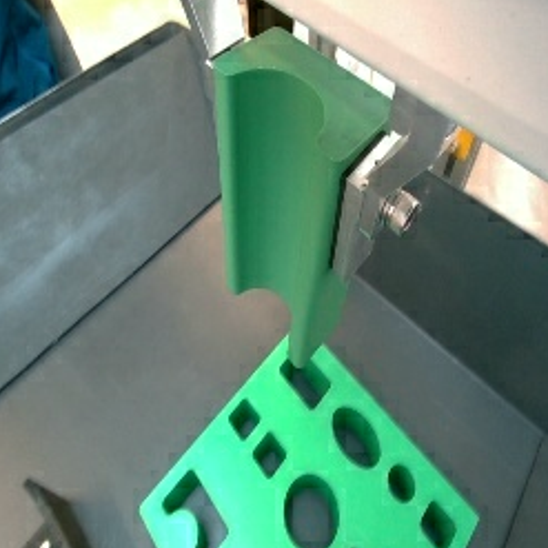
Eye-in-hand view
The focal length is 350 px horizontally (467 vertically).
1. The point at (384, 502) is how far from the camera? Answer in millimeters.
324
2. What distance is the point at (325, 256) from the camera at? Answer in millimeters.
127
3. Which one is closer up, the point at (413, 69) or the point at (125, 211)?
point at (413, 69)
